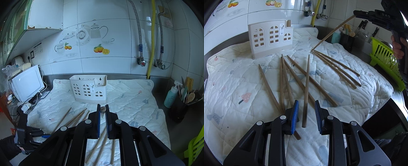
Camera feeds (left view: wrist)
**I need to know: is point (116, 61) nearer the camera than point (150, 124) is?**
No.

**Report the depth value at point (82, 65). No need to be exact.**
The distance between the lens and point (82, 65) is 21 in.

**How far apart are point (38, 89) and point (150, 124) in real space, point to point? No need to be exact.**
Point (38, 89) and point (150, 124) are 33 in apart.

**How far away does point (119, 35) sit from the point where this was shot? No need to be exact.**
Looking through the camera, point (119, 35) is about 15 in away.

